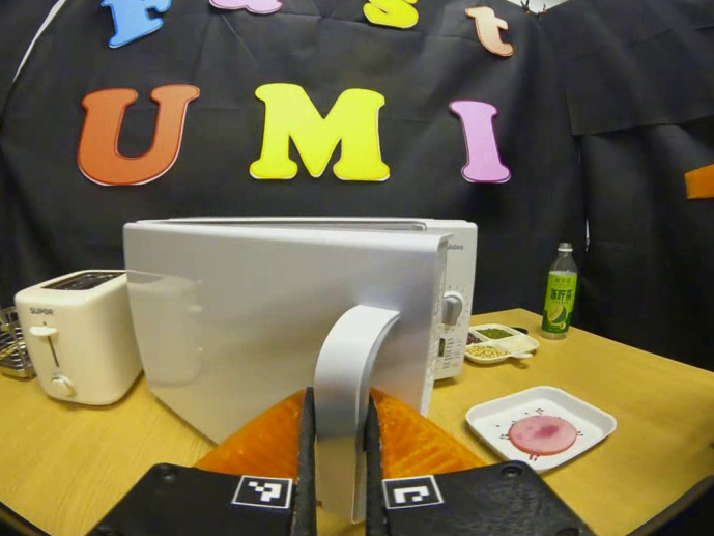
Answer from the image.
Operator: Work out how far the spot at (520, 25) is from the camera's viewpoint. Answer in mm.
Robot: It's 755 mm away.
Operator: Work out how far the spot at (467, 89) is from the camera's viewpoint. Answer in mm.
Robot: It's 793 mm away.
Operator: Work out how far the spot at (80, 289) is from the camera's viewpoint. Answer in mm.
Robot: It's 280 mm away.
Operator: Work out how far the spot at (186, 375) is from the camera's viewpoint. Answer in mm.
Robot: It's 229 mm away.
